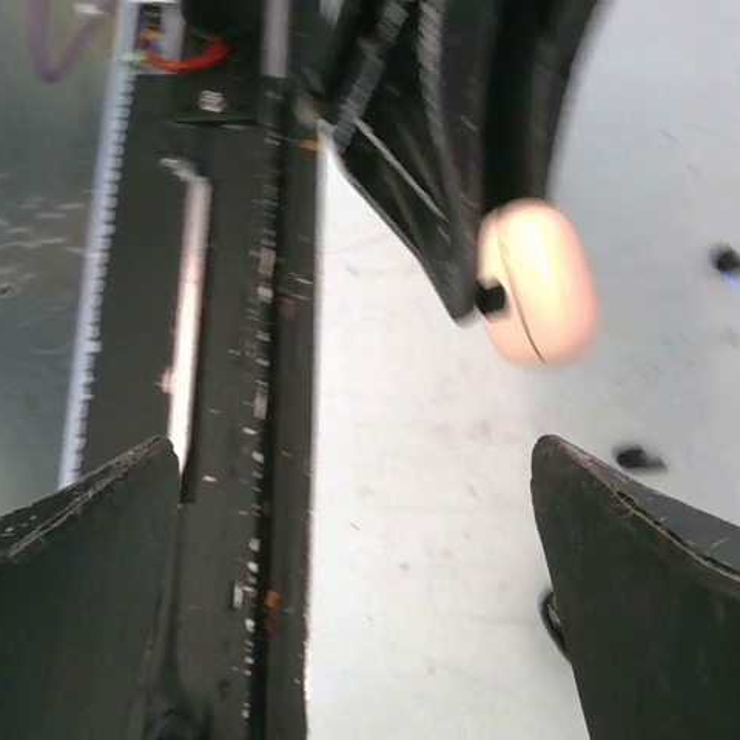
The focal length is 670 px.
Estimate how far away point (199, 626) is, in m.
0.39
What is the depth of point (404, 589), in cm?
39.4
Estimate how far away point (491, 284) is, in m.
0.22
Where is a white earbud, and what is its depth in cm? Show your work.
Location: (534, 276)
Opposite edges: (537, 199), (537, 363)
Apparent size = 363 - 199 = 164 px
Real size: about 5.3 cm
Distance = focal length * real size / apparent size = 670 * 5.3 / 164 = 21.7 cm
